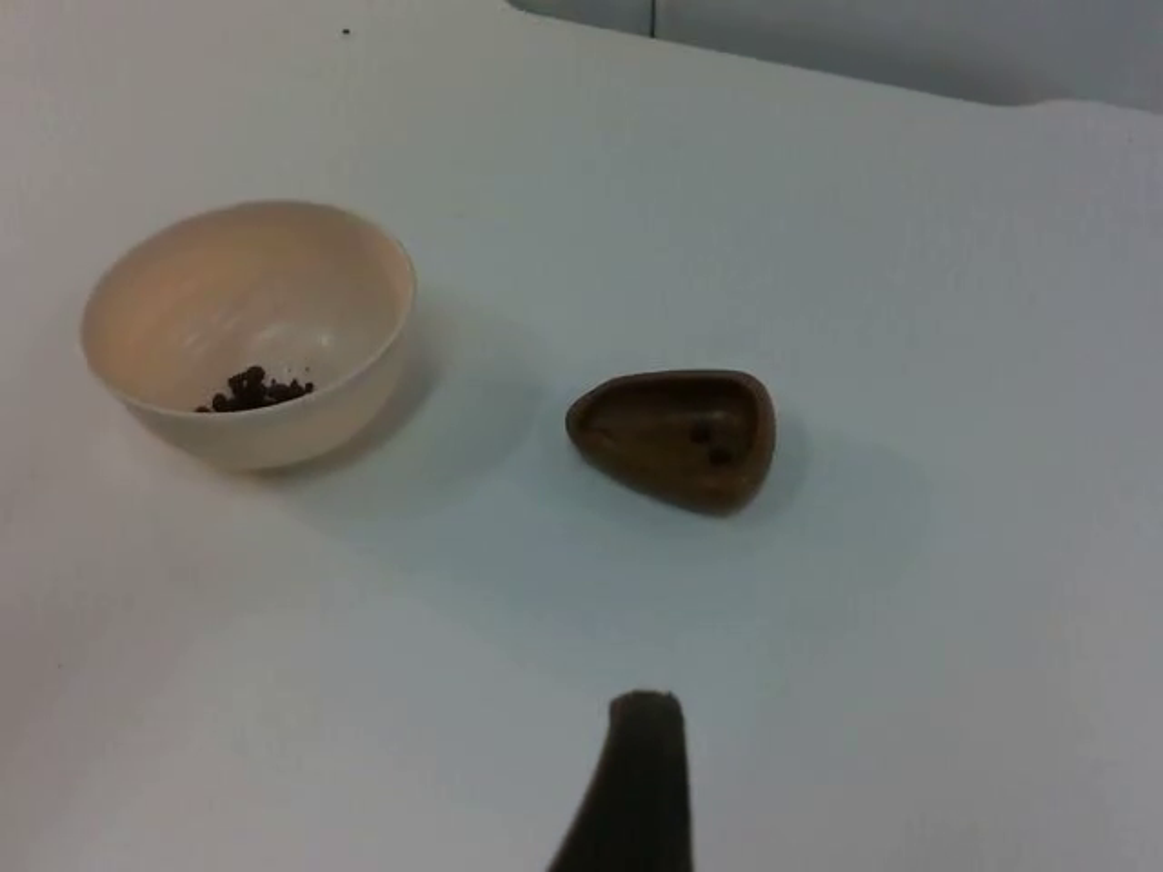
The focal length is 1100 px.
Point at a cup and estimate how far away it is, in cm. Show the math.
Pixel: (636, 424)
Edges: (573, 443), (775, 443)
Apparent span = 775 − 573 = 202 px
Actual span ≈ 9.0 cm
Depth = focal length × actual span / apparent span = 1100 × 9.0 / 202 = 49.0 cm
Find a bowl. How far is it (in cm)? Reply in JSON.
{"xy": [257, 293], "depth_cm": 55.4}
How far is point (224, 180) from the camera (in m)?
0.665
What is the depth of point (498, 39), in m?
0.767
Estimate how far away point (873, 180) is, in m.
0.648
